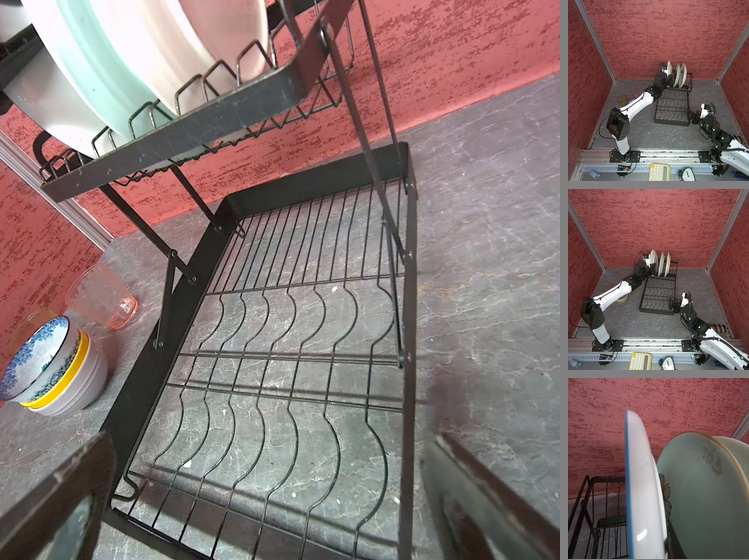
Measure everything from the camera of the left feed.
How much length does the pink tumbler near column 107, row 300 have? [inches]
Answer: 4.5
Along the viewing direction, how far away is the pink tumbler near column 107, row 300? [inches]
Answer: 20.7
